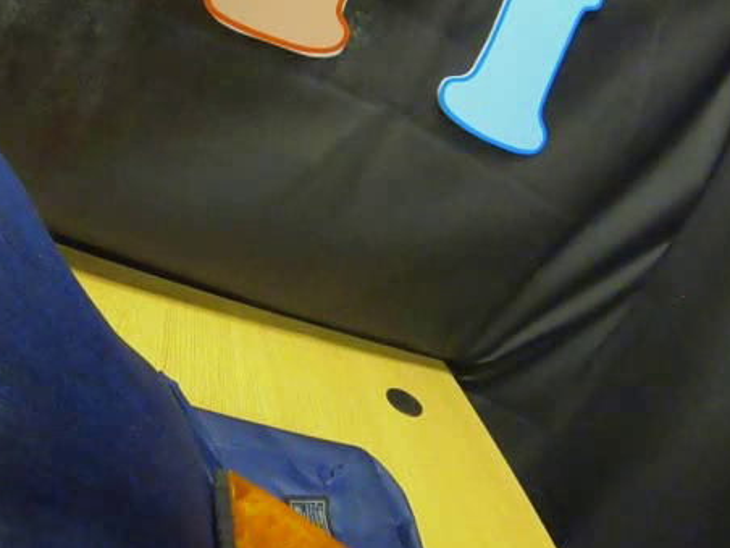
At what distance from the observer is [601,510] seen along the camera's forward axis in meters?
0.761

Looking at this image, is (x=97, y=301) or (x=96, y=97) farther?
(x=97, y=301)

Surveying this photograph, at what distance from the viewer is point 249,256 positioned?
0.519 meters

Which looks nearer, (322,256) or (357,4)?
(357,4)

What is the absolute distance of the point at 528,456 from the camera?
91.4 centimetres

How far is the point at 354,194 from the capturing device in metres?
0.524

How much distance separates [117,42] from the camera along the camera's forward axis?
0.352 meters

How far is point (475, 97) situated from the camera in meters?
0.522

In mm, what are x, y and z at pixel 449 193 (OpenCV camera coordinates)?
(98, -99, 571)

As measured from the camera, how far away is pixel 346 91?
0.460m

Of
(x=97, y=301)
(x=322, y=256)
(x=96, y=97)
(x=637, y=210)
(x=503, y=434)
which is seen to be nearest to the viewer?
(x=96, y=97)

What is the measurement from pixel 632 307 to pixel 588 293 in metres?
0.115

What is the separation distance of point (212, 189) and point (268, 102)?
0.107m

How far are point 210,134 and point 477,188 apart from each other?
1.011ft

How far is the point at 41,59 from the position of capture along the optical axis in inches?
13.10

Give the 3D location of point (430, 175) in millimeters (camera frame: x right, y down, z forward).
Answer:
(74, -117, 549)

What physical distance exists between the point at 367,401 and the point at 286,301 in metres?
0.155

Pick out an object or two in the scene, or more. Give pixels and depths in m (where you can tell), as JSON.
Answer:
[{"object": "yellow table", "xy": [288, 359], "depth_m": 0.542}, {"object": "blue schoolbag", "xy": [352, 501]}]
